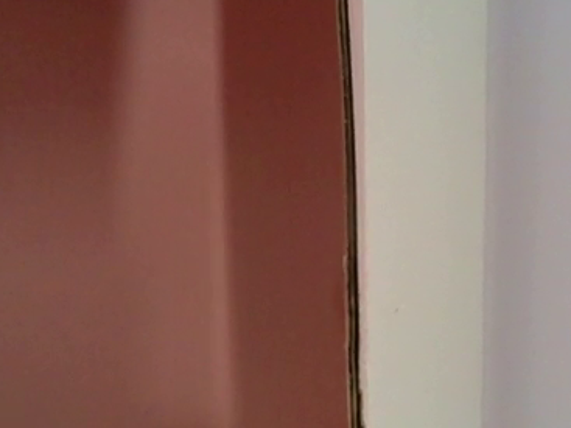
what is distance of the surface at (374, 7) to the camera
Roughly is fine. Measured from the camera, the surface at (374, 7) is 31 cm away.
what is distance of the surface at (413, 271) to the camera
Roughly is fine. Measured from the camera, the surface at (413, 271) is 35 cm away.
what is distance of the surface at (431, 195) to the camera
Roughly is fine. Measured from the camera, the surface at (431, 195) is 38 cm away.
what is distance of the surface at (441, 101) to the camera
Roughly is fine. Measured from the camera, the surface at (441, 101) is 39 cm away.
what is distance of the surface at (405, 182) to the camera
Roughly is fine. Measured from the camera, the surface at (405, 182) is 34 cm away.
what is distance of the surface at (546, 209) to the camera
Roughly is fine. Measured from the camera, the surface at (546, 209) is 50 cm away.
